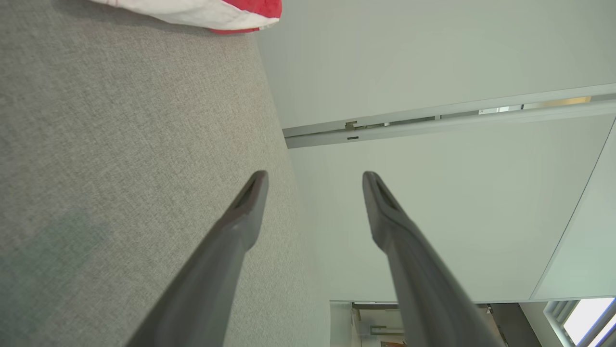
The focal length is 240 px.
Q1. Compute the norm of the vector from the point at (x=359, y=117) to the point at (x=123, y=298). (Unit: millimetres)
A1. roughly 668 millimetres

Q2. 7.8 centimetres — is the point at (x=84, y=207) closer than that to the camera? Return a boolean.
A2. false

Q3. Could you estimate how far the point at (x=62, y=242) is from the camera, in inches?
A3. roughly 4.3 inches

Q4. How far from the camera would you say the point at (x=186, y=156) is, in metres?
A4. roughly 0.185 metres

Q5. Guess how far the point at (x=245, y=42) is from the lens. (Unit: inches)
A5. roughly 12.2 inches

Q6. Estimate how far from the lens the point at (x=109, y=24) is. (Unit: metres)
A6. roughly 0.136 metres

